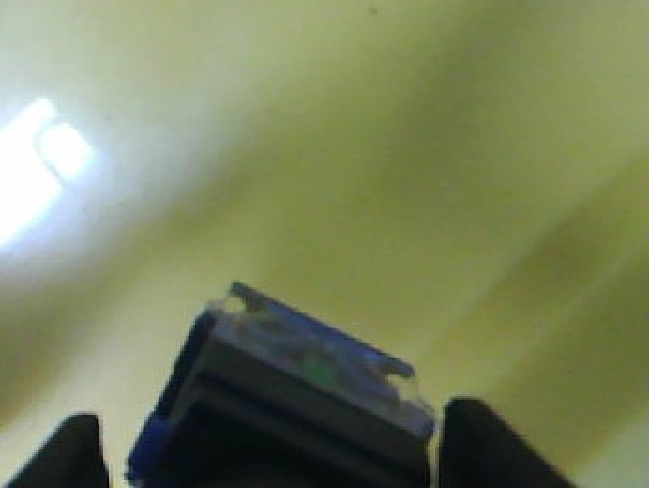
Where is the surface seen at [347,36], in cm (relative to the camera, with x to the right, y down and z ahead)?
(0.5, -4.1, 18.2)

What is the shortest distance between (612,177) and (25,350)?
125 mm

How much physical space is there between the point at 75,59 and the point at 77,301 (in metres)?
0.048

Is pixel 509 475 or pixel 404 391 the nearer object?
pixel 509 475

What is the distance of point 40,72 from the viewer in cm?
17.4

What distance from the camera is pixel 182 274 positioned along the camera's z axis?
0.609 feet

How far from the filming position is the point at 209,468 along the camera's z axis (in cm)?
10.6

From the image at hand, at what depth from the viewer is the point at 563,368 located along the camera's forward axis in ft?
0.628

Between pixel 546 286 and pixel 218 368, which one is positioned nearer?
pixel 218 368

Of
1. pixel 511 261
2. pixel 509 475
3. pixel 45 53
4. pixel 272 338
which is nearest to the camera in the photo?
pixel 509 475

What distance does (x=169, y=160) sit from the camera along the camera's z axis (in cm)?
18.1

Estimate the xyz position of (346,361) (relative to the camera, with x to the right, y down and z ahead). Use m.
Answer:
(0.003, 0.016, 0.127)

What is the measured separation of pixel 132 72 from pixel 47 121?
19 millimetres

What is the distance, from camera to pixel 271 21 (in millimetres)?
179

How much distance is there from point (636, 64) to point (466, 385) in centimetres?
7.5

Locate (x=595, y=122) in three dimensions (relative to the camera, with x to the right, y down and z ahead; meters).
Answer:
(0.055, -0.025, 0.194)

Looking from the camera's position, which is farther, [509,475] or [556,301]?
[556,301]

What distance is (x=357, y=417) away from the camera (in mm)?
112

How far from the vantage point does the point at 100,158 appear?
0.179 meters

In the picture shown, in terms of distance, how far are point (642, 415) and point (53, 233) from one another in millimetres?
117

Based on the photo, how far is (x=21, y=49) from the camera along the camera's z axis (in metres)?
0.173

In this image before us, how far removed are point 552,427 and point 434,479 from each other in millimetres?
74

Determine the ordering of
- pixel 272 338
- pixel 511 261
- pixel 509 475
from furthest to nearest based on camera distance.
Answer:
1. pixel 511 261
2. pixel 272 338
3. pixel 509 475
